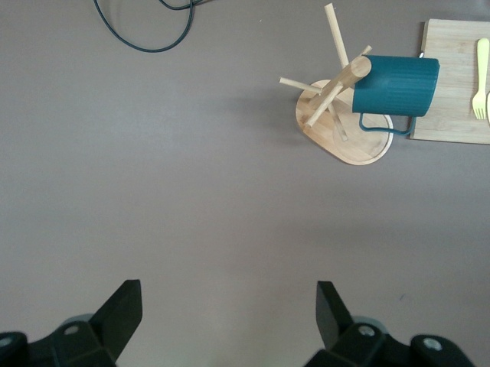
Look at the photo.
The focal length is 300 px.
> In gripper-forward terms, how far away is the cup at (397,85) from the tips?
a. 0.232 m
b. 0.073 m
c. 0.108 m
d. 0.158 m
a
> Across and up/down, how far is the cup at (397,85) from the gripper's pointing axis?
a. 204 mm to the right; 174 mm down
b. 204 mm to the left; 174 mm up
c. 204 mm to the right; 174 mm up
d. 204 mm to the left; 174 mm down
c
